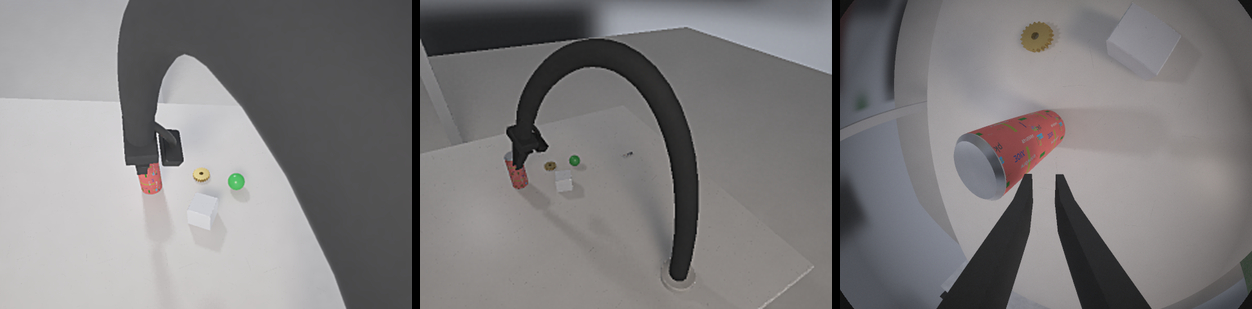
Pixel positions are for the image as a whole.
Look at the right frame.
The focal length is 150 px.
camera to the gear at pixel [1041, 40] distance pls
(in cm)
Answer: 16 centimetres
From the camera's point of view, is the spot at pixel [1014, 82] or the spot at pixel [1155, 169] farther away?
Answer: the spot at pixel [1014, 82]
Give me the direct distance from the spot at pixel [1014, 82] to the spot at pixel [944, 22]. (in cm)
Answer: 28 centimetres
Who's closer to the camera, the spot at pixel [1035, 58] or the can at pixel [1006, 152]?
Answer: the can at pixel [1006, 152]
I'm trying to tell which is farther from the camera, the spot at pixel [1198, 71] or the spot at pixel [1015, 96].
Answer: the spot at pixel [1015, 96]
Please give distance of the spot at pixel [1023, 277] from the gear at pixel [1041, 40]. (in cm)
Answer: 75 centimetres
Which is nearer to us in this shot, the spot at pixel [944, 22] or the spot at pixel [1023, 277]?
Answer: the spot at pixel [944, 22]
